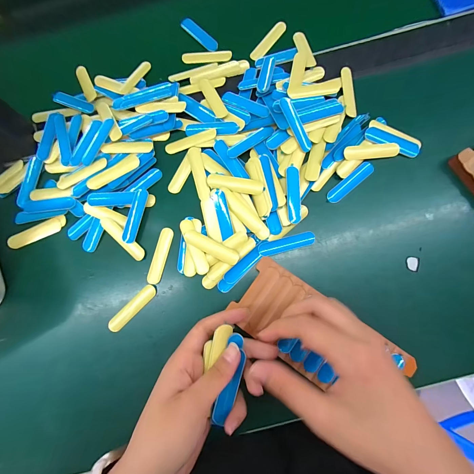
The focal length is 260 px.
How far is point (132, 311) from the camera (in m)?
0.281
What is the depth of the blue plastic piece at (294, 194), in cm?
28.5
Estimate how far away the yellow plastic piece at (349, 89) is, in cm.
30.6
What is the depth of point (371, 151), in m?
0.290
